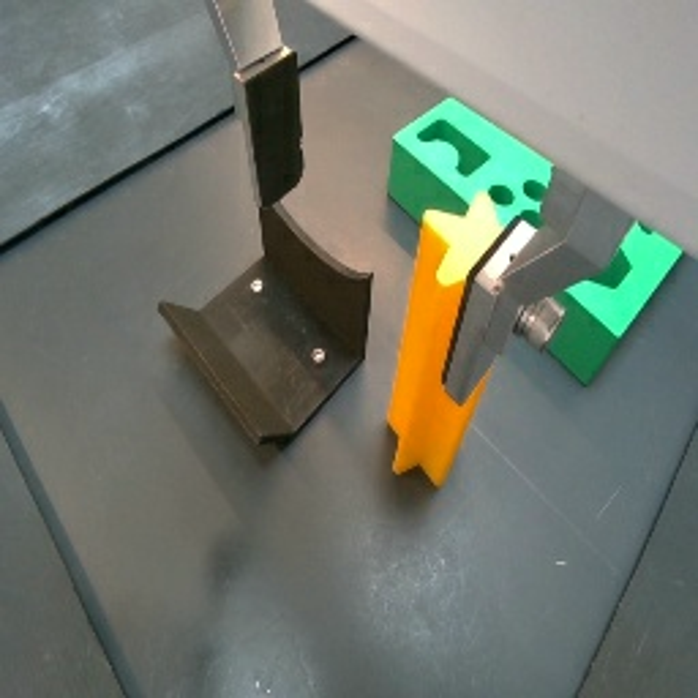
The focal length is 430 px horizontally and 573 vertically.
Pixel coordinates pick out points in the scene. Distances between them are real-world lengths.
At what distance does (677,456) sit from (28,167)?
57.1 cm

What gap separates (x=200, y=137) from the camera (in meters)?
0.47

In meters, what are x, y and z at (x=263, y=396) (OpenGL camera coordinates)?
(-0.058, -0.026, -0.314)

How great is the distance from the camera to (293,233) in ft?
1.06

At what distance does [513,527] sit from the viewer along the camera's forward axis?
0.28 meters

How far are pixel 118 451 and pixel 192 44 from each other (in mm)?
343

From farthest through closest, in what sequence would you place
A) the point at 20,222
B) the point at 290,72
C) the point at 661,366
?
the point at 20,222 > the point at 661,366 > the point at 290,72

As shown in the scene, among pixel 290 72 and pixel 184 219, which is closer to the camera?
pixel 290 72

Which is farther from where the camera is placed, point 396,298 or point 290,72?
point 396,298

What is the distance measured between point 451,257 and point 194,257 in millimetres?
271

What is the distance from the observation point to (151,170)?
0.44 meters

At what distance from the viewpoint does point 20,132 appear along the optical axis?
0.39 metres

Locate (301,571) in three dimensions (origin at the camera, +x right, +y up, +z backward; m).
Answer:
(-0.025, -0.105, -0.268)

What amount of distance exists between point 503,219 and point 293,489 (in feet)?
0.75

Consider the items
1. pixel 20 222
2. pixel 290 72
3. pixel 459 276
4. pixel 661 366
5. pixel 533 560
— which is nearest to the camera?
pixel 290 72

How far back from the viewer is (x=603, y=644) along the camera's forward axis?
244 mm

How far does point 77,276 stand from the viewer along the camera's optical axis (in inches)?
14.64

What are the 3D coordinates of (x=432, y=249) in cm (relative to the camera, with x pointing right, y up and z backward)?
(4.3, 3.5, -19.9)

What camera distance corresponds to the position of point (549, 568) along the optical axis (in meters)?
0.27

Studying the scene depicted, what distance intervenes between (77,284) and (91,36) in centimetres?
19.5

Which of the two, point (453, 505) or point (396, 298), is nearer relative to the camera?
point (453, 505)

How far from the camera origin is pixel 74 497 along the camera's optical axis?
11.22 inches

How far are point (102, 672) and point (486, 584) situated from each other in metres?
0.23
